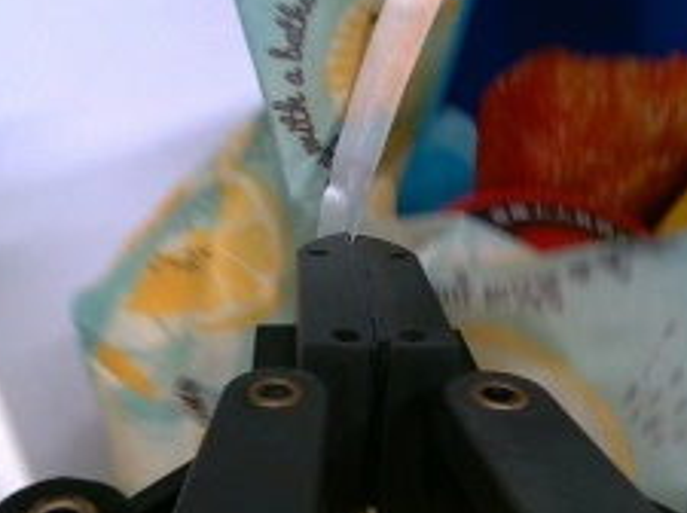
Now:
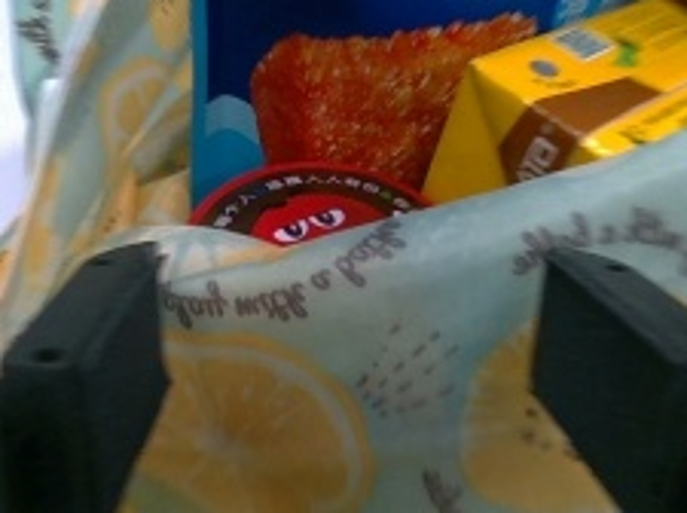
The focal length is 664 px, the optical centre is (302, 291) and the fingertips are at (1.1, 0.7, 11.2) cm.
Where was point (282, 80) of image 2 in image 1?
[522, 98]
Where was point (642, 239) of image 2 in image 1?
out of view
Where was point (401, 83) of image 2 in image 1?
[657, 113]
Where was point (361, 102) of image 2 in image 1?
[606, 130]
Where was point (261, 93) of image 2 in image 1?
[491, 109]
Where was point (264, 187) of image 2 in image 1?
[488, 218]
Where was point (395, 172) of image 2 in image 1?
[615, 211]
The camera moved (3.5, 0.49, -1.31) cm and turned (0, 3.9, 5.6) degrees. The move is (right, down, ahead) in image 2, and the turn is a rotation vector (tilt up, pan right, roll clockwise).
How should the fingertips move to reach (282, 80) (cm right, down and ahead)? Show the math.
Match in image 1: (522, 98)
Lens distortion: small
Without the rotation = (522, 98) rotated by (0, -3.9, -5.6) degrees = (454, 84)
Disparity in x = 454 - 282 = 172 px
Pixels from centre = 454 - 302 = 152 px
Depth = (focal length * move right - pixels from centre * move ahead) / disparity = (664 * 3.5 - 152 * (-1.31)) / 172 = (2324 - (-199.12)) / 172 = 2523.12 / 172 = 14.7 cm
Right of the camera = (x - centre x) * depth / focal length = (282 - 302) * 14.7 / 664 = -0.4 cm
Down from the camera = (y - centre y) * depth / focal length = (80 - 291) * 14.7 / 664 = -4.7 cm
From the fingertips = (right, down, depth) - fingertips = (-0.4, -4.7, 14.7) - (1.1, 0.7, 11.2) = (-1.5, -5.4, 3.5) cm
Would closing now pinch that exact spot? no
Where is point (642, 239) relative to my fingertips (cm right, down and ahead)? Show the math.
Match in image 1: out of view, so can't triangulate
Depth ~ 10.0 cm
Right of the camera = (x - centre x) * depth / focal length = (642 - 302) * 10.0 / 664 = 5.1 cm
Down from the camera = (y - centre y) * depth / focal length = (239 - 291) * 10.0 / 664 = -0.8 cm
From the fingertips = (right, down, depth) - fingertips = (5.1, -0.8, 10.0) - (1.1, 0.7, 11.2) = (4.0, -1.5, -1.2) cm
Would closing now pinch that exact spot? maybe
